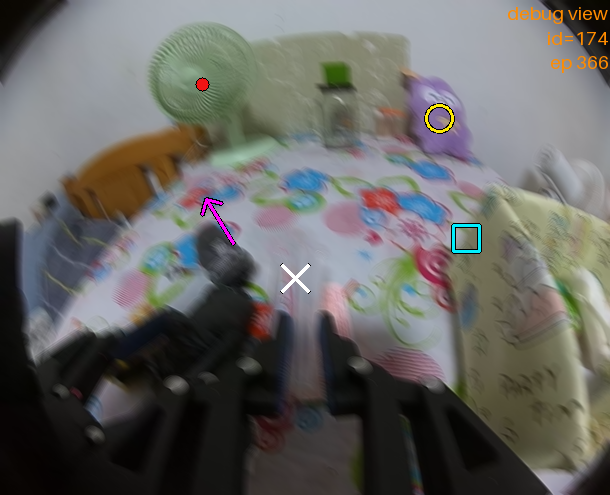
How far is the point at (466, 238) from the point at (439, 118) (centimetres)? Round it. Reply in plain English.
My estimate is 39 centimeters.
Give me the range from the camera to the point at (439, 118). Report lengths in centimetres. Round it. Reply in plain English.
It's roughly 36 centimeters from the lens.
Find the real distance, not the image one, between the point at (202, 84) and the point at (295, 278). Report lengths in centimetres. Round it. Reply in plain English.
39 centimeters or so.
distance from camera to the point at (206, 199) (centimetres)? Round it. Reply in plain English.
The point at (206, 199) sits about 35 centimeters away.
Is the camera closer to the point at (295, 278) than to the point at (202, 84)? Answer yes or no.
yes
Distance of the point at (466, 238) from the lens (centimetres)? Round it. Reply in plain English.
Roughly 14 centimeters.
